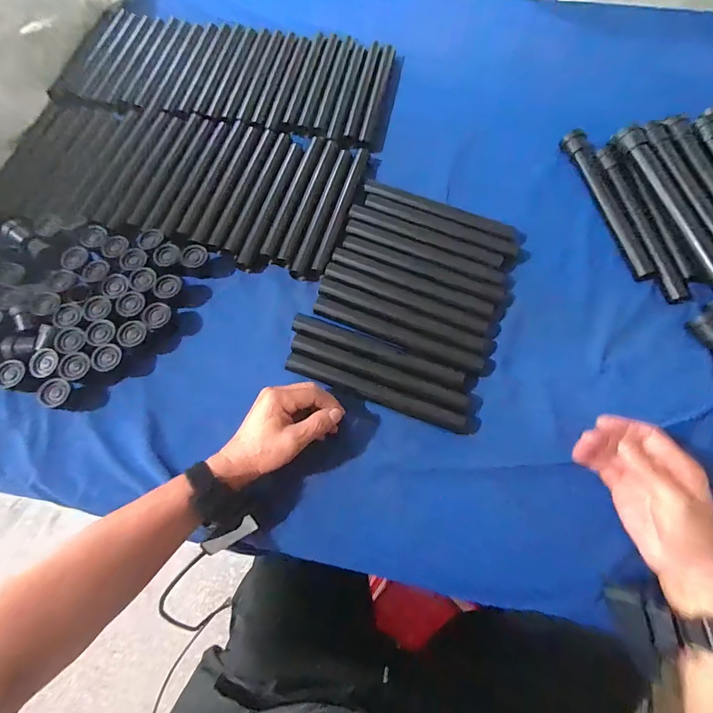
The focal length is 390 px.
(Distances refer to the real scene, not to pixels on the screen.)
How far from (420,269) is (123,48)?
704 millimetres

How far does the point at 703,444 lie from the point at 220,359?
1.938 feet

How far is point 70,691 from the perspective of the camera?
0.937 metres

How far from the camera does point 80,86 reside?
685 mm

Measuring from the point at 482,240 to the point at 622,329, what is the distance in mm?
211

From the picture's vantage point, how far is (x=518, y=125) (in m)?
0.647

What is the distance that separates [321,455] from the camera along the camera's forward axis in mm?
455

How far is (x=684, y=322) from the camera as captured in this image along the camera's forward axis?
19.74 inches

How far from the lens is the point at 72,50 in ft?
2.306

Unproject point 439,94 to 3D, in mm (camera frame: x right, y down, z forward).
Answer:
(142, -446, 671)

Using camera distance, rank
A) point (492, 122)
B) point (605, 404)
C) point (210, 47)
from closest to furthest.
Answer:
point (605, 404) → point (492, 122) → point (210, 47)

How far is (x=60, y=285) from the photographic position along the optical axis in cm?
52.1

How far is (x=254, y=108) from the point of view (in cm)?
65.5

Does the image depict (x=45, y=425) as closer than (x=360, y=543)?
No

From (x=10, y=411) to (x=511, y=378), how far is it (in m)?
0.619

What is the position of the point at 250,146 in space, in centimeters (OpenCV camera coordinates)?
(-16.8, -33.2, 62.2)

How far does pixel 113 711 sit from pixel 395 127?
4.762 feet

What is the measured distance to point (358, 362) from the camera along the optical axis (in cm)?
48.7

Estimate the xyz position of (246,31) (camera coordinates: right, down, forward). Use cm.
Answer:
(-20.3, -60.2, 73.0)

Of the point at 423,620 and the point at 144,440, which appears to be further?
the point at 423,620

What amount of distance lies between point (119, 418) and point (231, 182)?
367mm

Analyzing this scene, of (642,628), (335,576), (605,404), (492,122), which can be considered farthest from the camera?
(492,122)

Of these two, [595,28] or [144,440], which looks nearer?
[144,440]
